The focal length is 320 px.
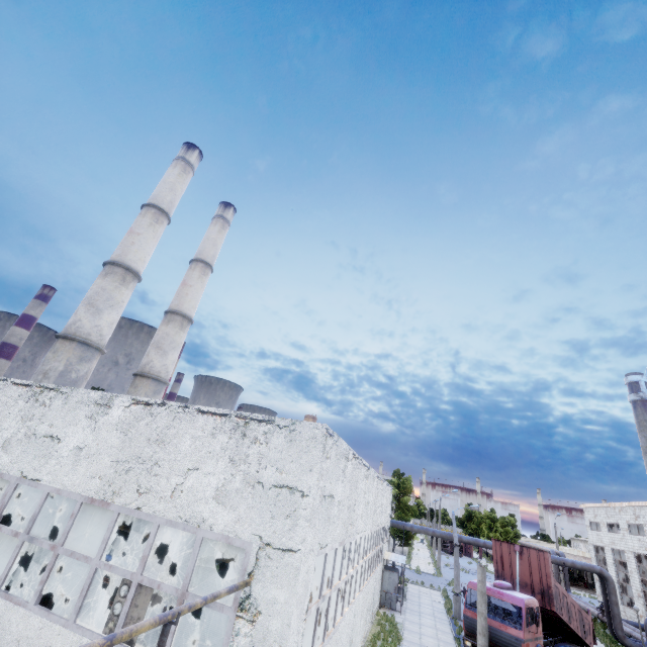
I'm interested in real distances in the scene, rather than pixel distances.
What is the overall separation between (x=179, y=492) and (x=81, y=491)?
310 cm

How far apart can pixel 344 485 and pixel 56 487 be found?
8.39 meters

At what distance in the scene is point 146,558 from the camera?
7.70 meters

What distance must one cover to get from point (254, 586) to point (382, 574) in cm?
2188

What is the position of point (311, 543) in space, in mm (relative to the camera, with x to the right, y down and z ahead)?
(-268, 5071, 7461)

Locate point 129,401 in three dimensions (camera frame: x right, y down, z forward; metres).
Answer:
(-5.98, 2.42, 10.00)

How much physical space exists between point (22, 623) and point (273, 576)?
6317mm

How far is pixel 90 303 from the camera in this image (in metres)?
22.2

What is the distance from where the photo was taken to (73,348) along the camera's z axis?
68.3 ft

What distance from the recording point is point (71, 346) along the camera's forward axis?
20828 mm

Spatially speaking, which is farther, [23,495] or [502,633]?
[23,495]

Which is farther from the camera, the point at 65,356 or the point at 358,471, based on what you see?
the point at 65,356

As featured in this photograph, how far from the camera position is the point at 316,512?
7.73 metres

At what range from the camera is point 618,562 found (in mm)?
36500

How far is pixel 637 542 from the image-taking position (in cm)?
3241

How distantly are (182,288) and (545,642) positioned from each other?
35.4 metres

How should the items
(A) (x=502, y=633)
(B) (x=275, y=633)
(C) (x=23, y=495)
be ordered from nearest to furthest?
(B) (x=275, y=633)
(A) (x=502, y=633)
(C) (x=23, y=495)

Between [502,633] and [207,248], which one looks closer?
[502,633]

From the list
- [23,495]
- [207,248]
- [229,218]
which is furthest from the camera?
[229,218]

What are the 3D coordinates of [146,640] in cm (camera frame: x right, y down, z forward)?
(-396, 708, 723)

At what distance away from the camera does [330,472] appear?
343 inches

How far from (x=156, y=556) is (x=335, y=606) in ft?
24.0

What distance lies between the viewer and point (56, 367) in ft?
65.9
